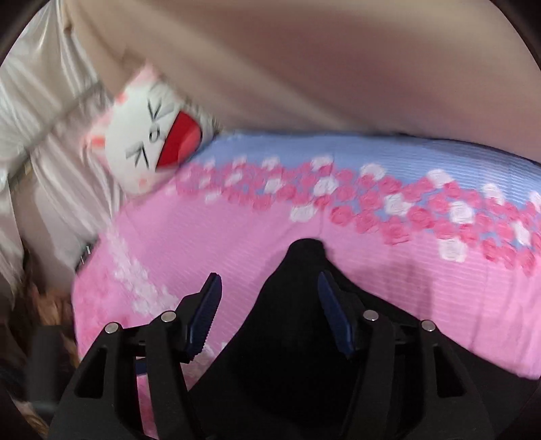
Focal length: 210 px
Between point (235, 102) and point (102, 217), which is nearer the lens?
Point (235, 102)
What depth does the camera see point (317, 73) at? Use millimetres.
227 millimetres
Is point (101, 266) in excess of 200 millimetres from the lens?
Yep
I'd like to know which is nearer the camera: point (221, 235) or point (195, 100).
Point (221, 235)
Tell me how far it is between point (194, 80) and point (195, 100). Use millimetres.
86 millimetres
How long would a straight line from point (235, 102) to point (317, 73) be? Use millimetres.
219 millimetres
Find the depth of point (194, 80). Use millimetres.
370 millimetres
